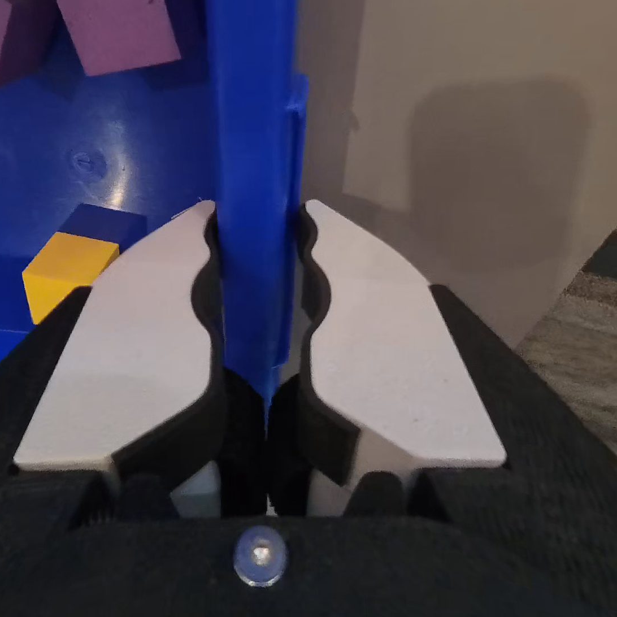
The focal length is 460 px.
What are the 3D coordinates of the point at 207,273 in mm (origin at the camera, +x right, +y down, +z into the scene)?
(-23, -8, 97)

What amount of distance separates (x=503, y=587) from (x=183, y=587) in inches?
1.29

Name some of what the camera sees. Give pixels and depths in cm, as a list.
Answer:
- yellow block [68,266]: 14.7 cm
- blue block [103,222]: 15.6 cm

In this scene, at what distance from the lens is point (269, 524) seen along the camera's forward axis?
0.056 meters

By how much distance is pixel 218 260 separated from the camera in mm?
115

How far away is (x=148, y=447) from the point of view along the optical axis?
0.218ft

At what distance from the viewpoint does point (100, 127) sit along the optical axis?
13.5 centimetres

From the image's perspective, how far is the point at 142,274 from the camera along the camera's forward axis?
9.4 cm

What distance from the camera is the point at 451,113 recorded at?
0.133 m

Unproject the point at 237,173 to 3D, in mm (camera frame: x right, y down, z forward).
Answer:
(-16, -31, 96)

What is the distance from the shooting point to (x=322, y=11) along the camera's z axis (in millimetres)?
114

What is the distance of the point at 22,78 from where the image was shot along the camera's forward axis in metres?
0.124

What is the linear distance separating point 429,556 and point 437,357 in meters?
0.034
